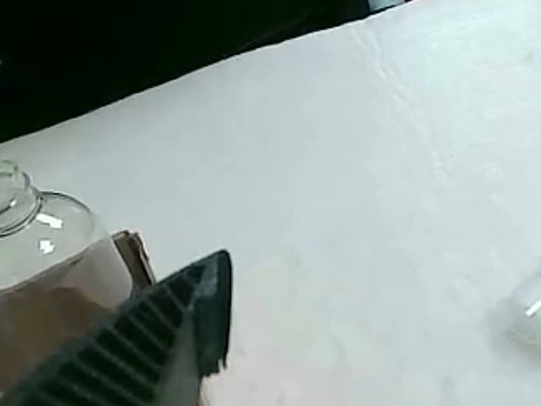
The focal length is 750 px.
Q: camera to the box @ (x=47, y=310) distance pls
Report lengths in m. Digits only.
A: 0.231
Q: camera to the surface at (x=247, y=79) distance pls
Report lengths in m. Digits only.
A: 0.471
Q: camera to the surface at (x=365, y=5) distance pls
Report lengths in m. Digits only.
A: 0.727
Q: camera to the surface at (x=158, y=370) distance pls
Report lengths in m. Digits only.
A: 0.103
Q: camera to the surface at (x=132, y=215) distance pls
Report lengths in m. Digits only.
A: 0.399
